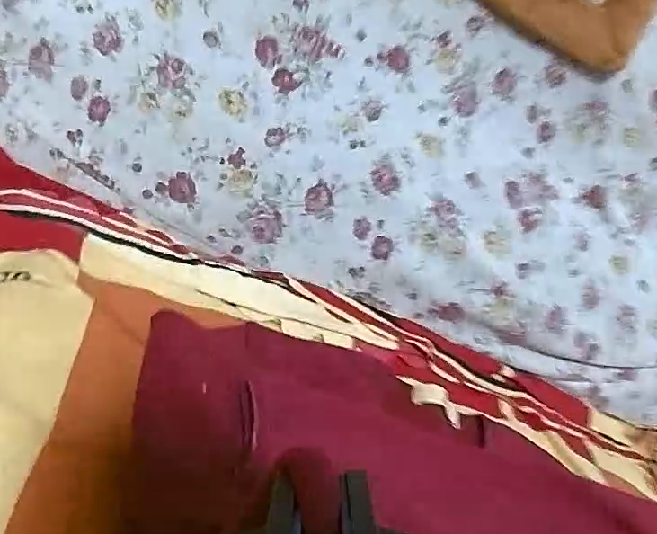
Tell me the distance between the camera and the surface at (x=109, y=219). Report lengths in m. Close to 0.422 m.
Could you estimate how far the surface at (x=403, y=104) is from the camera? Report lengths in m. I'd say 0.469 m.
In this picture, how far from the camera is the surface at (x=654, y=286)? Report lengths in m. It's roughly 0.566 m from the lens.
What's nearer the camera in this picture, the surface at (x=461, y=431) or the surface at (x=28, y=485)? The surface at (x=28, y=485), I think.
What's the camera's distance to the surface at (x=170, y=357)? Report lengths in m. I'd estimate 0.296 m.
